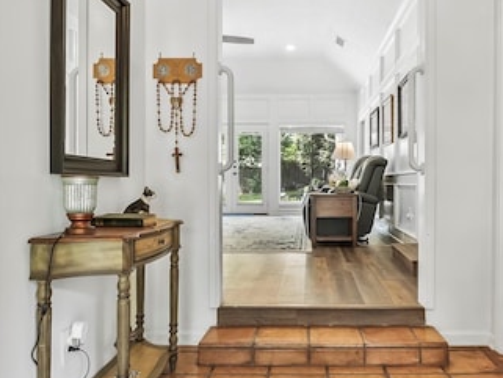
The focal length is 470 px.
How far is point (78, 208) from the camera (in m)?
1.794
